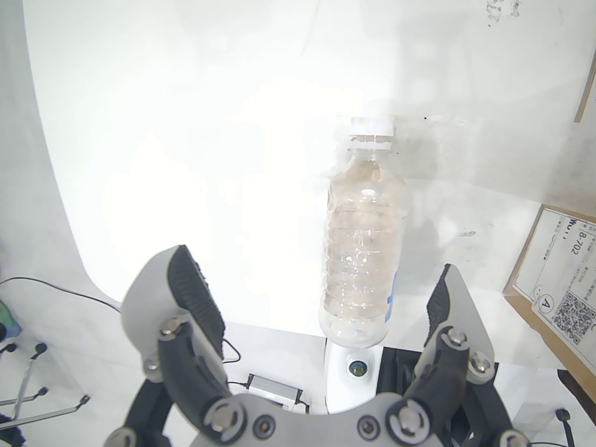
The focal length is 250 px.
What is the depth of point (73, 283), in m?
1.170
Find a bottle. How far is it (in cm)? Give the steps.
Location: (365, 238)
Edge pixels: (350, 347), (377, 122)
Apparent size = √((377 - 350)² + (347 - 122)²) = 227 px
Real size ≈ 17.2 cm
Depth = focal length × real size / apparent size = 250 × 17.2 / 227 = 18.9 cm
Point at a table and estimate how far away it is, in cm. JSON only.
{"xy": [179, 135], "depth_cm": 21.6}
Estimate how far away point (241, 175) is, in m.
0.224
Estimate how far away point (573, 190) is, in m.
0.190
